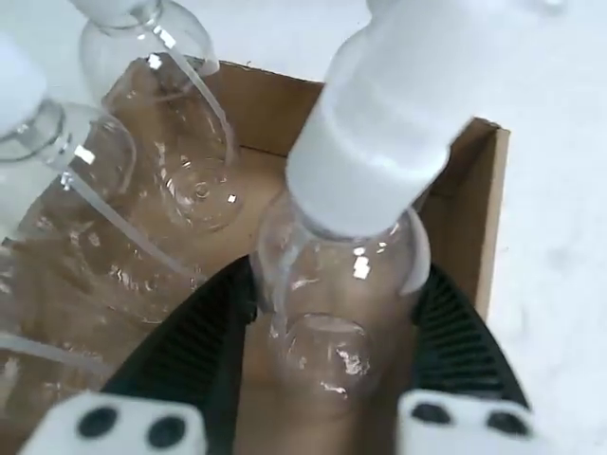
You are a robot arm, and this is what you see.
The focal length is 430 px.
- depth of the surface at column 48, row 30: 28.3 centimetres
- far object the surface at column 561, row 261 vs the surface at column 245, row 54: The surface at column 245, row 54
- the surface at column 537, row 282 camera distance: 18.4 centimetres
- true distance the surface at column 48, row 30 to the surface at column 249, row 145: 17.6 centimetres
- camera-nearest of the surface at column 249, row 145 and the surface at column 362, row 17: The surface at column 249, row 145
